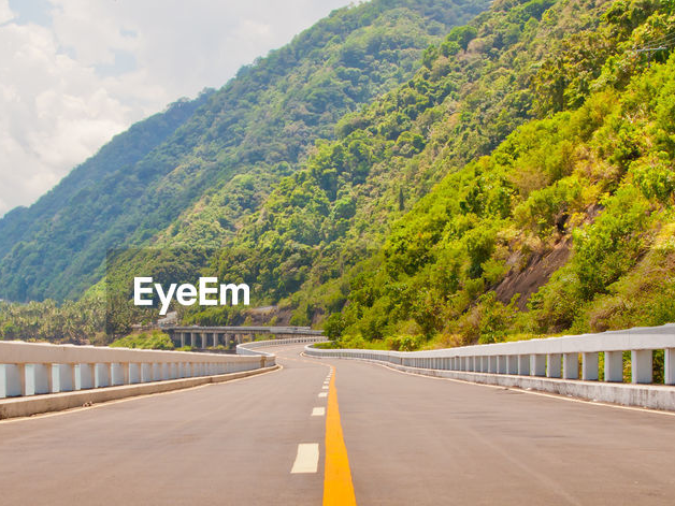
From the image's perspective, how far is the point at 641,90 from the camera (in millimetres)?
49412

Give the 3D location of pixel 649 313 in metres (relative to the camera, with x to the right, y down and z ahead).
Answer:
(6.04, 1.18, 19.47)

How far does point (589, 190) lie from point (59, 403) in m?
37.9

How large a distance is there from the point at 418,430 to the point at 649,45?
4948cm

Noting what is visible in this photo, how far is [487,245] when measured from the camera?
66900 mm

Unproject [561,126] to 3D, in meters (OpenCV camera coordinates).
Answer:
(14.31, -8.07, 64.58)

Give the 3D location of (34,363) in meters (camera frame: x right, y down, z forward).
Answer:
(-4.82, 1.77, 15.74)

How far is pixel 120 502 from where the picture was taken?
620cm

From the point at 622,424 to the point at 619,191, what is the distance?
3061 cm

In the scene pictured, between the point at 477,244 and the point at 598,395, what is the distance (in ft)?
165

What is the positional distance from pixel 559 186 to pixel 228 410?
40.8 m

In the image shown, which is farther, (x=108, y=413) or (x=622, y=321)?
(x=622, y=321)

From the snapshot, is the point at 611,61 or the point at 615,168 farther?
the point at 611,61

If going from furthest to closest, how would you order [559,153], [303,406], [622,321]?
[559,153]
[622,321]
[303,406]

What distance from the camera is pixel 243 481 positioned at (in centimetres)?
708

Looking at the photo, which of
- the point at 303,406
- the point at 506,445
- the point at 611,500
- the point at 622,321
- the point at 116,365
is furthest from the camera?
the point at 622,321

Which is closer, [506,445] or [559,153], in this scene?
[506,445]

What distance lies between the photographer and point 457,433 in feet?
34.5

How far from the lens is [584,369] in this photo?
18.5m

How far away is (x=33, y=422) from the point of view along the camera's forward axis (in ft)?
42.6

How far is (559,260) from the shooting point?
50.5 meters

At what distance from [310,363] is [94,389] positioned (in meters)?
58.5

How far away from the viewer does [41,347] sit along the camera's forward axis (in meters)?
16.1
